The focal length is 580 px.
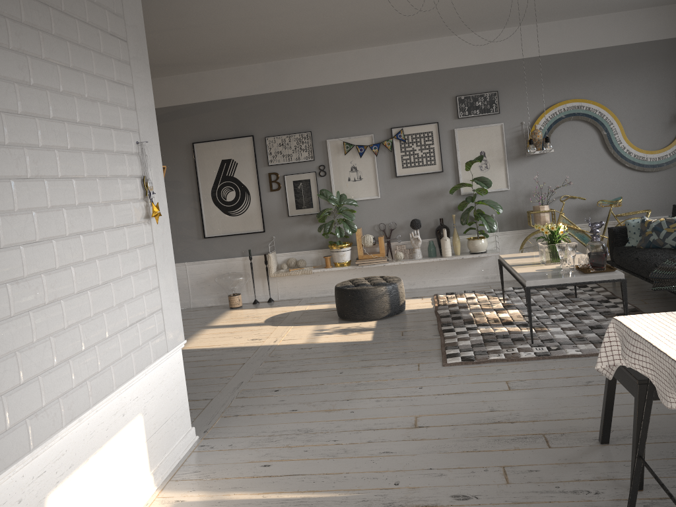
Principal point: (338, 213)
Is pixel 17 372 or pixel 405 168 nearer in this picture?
pixel 17 372

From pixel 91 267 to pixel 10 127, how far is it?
0.70m

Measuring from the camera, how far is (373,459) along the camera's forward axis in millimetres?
2963

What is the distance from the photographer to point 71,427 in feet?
7.49

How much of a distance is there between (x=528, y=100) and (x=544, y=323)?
3050 millimetres

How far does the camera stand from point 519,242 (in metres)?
7.06

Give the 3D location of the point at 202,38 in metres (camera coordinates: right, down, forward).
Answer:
(-1.36, -1.76, 5.87)

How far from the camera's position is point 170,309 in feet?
10.7

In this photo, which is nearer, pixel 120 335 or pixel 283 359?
pixel 120 335

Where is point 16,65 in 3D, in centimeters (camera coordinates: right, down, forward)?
(-120, -55, 218)

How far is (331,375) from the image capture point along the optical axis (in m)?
4.32

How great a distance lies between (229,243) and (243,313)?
1069mm

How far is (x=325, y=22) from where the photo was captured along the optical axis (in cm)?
577

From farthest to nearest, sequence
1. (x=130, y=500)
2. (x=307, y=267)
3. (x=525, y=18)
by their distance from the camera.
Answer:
1. (x=307, y=267)
2. (x=525, y=18)
3. (x=130, y=500)

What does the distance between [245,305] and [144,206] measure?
443 cm

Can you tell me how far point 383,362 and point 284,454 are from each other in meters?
1.52

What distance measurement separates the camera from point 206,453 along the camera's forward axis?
325cm

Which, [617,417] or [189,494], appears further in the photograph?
[617,417]

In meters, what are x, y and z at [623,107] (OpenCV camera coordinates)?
(3.33, -1.24, 6.80)

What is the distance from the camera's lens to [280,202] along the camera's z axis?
7408 millimetres

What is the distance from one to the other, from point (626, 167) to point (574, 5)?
6.50 ft

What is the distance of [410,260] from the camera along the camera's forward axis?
6.97 metres

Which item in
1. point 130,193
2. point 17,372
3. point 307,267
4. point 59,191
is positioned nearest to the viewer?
point 17,372
